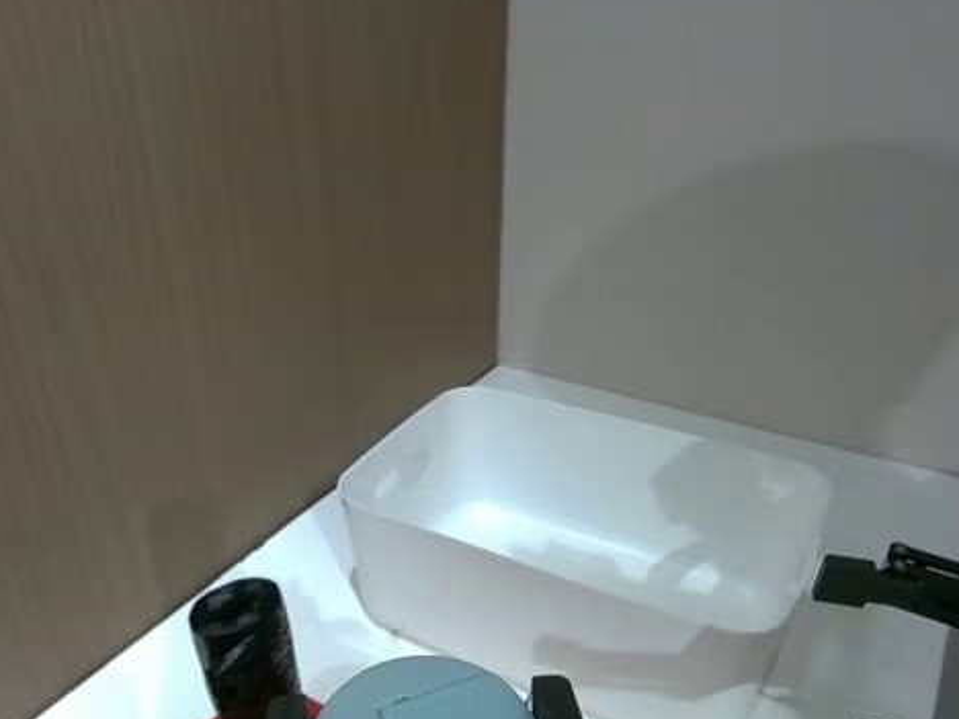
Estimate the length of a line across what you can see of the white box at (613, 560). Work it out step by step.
Physical size ≈ 33.5 cm
Edge pixels: (351, 468), (784, 620)
Size in the image = √((784 - 351)² + (620 - 468)²) = 459 px
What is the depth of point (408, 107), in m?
0.702
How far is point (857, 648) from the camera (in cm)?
56.9
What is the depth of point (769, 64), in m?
0.678
